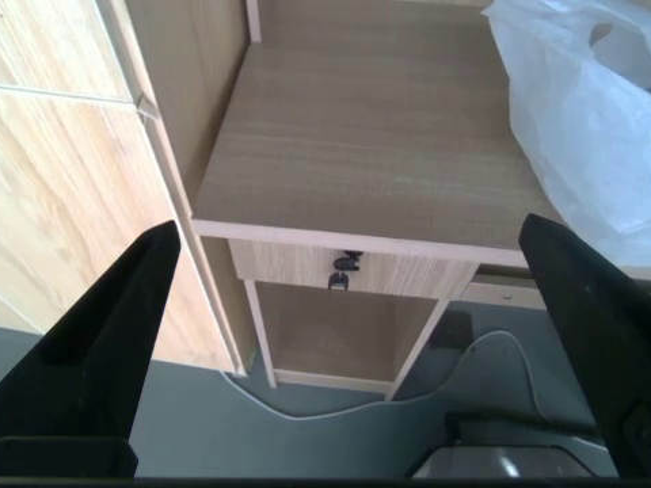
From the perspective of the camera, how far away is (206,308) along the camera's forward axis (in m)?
0.706

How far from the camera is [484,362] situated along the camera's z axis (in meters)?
1.104

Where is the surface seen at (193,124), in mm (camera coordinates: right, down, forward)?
(-147, -132, 488)

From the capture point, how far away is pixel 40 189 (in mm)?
495

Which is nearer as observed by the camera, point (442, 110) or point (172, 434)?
point (442, 110)

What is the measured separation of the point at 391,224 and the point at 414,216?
27mm

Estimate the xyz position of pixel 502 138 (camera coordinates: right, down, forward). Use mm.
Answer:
(206, -123, 539)

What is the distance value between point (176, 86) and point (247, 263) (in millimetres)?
211

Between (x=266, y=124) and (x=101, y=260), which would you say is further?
(x=101, y=260)

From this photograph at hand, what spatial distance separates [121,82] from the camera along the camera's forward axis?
0.360 m

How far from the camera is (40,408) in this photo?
71 mm

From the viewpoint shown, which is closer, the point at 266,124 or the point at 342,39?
the point at 266,124

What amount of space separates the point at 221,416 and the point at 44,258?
54.6cm

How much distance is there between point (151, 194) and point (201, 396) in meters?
0.686

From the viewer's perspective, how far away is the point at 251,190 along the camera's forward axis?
0.468m

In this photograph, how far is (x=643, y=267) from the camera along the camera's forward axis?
1.473 ft

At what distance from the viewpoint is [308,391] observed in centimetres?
104.0

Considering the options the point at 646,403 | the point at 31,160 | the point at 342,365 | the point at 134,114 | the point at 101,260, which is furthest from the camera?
the point at 342,365

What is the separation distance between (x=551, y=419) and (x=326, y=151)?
889mm

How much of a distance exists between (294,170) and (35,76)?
0.251m

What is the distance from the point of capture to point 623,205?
1.252 ft

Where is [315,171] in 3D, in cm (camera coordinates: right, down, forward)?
(-1.3, -7.8, 48.9)

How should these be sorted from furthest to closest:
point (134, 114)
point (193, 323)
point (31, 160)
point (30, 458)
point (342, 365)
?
point (342, 365) > point (193, 323) > point (31, 160) > point (134, 114) > point (30, 458)
